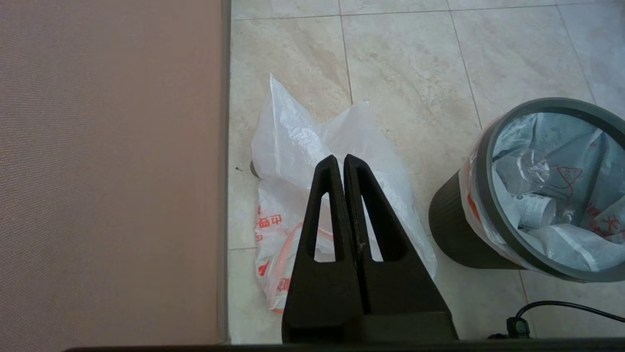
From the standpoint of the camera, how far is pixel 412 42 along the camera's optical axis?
0.853 meters

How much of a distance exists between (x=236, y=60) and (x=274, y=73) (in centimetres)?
10.9

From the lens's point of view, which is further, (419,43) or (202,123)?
(419,43)

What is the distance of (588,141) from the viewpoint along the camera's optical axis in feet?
1.491

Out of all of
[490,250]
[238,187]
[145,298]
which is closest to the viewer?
[145,298]

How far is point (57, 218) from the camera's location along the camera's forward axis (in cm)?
23.7

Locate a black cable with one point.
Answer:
[561,303]

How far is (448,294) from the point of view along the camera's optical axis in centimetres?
65.9

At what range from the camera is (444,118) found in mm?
776

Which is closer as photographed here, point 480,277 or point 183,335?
point 183,335

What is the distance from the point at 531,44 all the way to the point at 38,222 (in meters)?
1.080

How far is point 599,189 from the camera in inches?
18.32

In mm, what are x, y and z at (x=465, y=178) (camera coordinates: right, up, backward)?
(214, 1, -439)

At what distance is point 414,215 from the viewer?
1.763 feet

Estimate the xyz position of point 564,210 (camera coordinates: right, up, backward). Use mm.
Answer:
(403, -51, -500)

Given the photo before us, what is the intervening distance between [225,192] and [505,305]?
2.079 ft

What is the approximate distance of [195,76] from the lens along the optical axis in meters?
0.550

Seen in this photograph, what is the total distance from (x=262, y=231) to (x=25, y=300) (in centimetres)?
45.0
